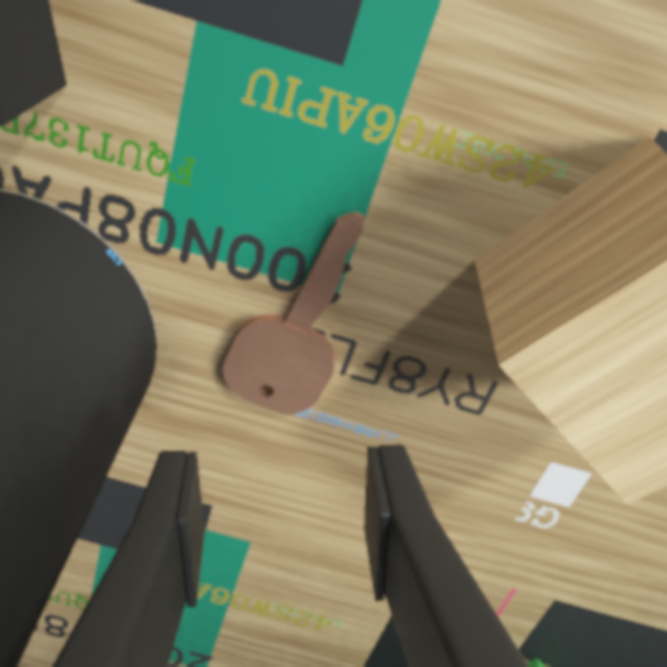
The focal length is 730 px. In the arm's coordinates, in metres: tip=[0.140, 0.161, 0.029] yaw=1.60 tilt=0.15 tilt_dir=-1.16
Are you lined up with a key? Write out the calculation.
Key: at (293, 336)
Spot straight below the gripper: (309, 338)
Gap right in the image ≈ -0.004 m
Gap up in the image ≈ 0.000 m
Image right, in the arm's axes = (cos(yaw), sin(yaw)) = (cos(1.60), sin(1.60)) = (-0.029, 1.000)
Image up, in the arm's axes = (-sin(yaw), cos(yaw)) = (-1.000, -0.029)
Move = gap right × image right + gap up × image up = -0.004 × (-0.029, 1.000) + 0.000 × (-1.000, -0.029) = (0.000, -0.004) m
New position = tip + move = (0.140, 0.161) + (0.000, -0.004) = (0.140, 0.157) m
Distance to move = √(0.000² + (-0.004)²) = 0.004 m
Lined up (within 0.02 m)? 0.004 < 0.02, so yes
